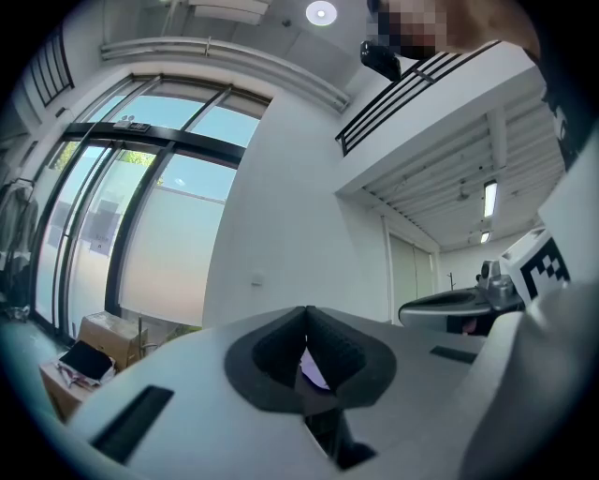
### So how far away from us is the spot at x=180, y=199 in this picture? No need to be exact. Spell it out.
one hundred sixteen centimetres

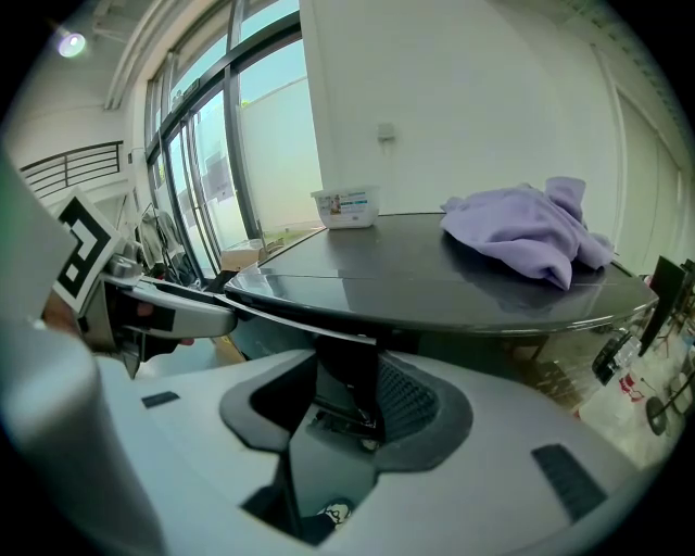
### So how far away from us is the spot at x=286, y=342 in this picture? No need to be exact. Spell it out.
twelve centimetres

